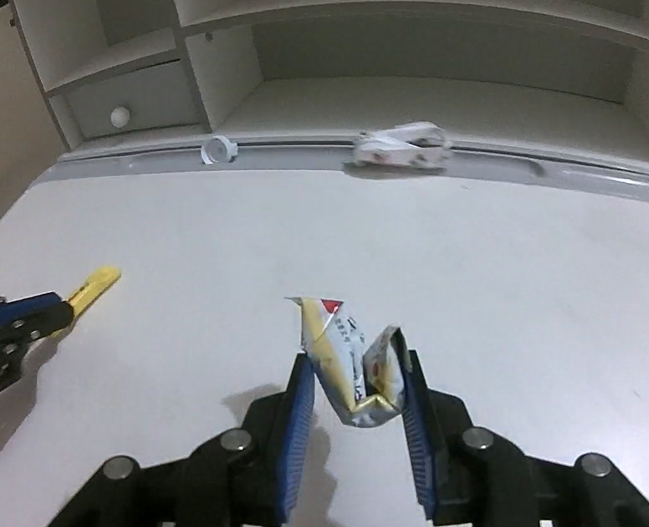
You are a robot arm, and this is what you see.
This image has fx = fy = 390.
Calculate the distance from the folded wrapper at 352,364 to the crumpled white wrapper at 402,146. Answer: 224mm
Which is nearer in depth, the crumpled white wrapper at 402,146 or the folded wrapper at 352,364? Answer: The folded wrapper
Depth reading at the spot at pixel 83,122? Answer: 449mm
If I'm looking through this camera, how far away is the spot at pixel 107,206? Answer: 342mm
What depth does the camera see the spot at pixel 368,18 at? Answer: 393mm
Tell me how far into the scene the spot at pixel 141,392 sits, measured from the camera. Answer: 201mm
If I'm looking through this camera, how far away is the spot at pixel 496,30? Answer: 360mm
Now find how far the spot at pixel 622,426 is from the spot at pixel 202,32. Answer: 437mm
